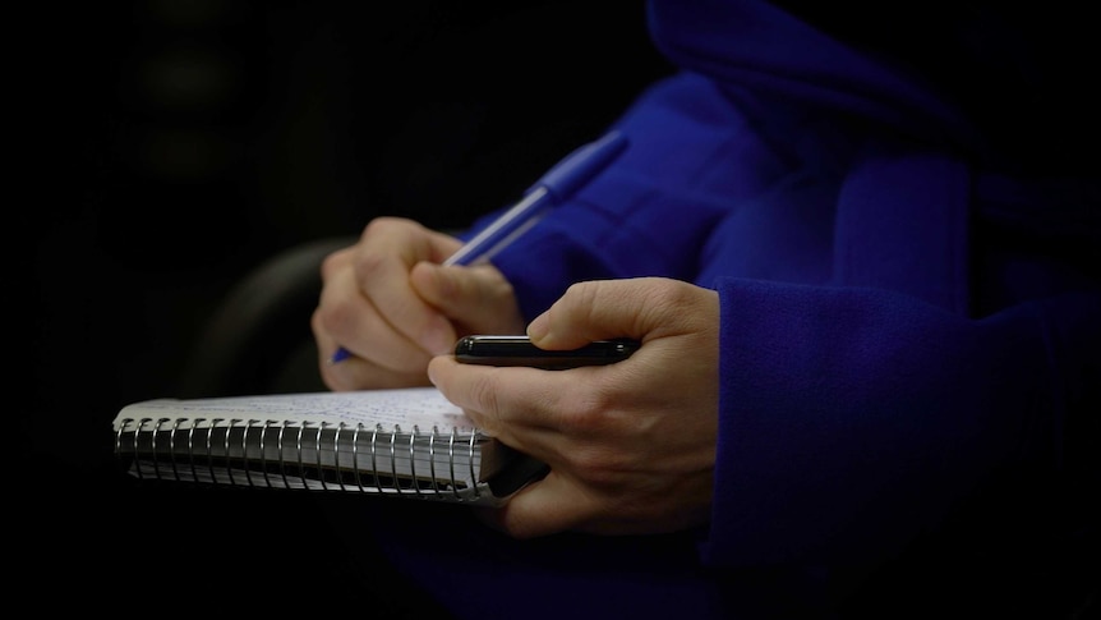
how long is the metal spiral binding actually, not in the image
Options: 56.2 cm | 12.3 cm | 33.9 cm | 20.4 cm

12.3 cm

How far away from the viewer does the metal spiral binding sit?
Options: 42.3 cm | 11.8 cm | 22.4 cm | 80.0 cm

42.3 cm

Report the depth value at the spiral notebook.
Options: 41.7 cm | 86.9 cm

41.7 cm

